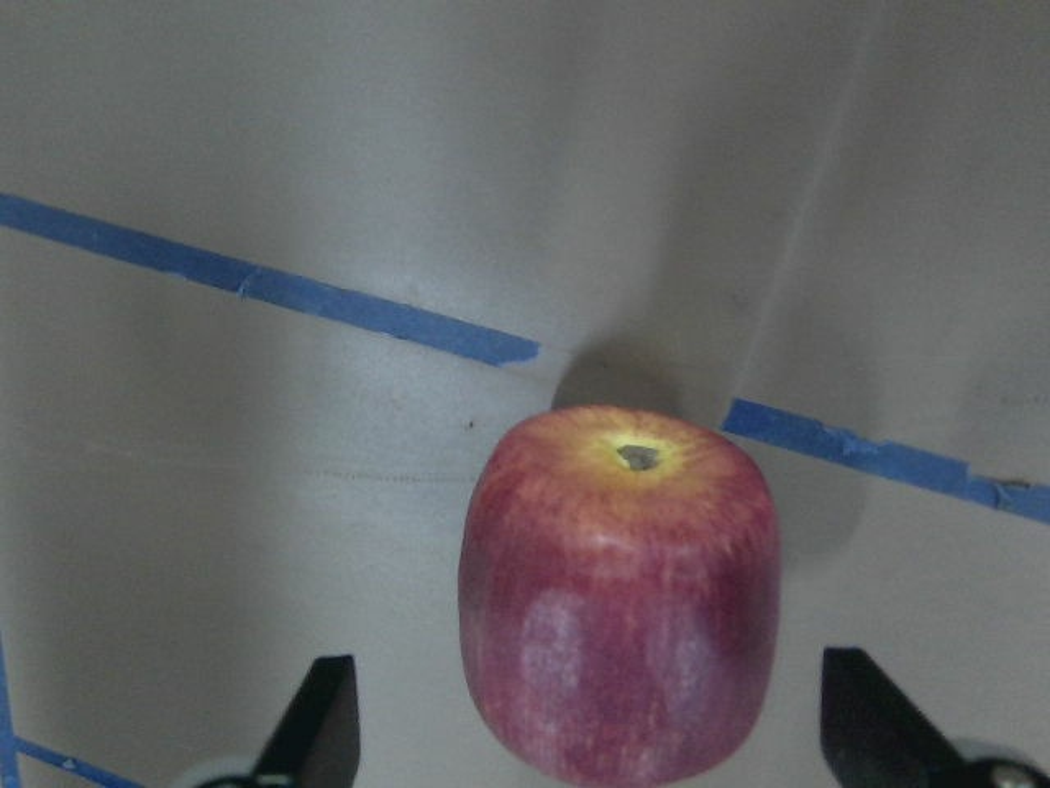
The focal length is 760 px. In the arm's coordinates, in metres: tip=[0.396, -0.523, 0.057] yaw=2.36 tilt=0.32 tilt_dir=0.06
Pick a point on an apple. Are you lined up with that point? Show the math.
Apple: at (620, 593)
Where the gripper would land: (584, 668)
Gap right in the image ~ 0.008 m
Gap up in the image ~ 0.026 m
Image right, in the arm's axes = (cos(yaw), sin(yaw)) = (cos(2.36), sin(2.36)) = (-0.710, 0.704)
Image up, in the arm's axes = (-sin(yaw), cos(yaw)) = (-0.704, -0.710)
Move = gap right * image right + gap up * image up = 0.008 * (-0.710, 0.704) + 0.026 * (-0.704, -0.710) = (-0.024, -0.013) m
New position = tip + move = (0.396, -0.523) + (-0.024, -0.013) = (0.372, -0.536) m
Distance to move = sqrt((-0.024)**2 + (-0.013)**2) = 0.027 m
Lined up (within 0.02 m)? 0.027 >= 0.02, so no
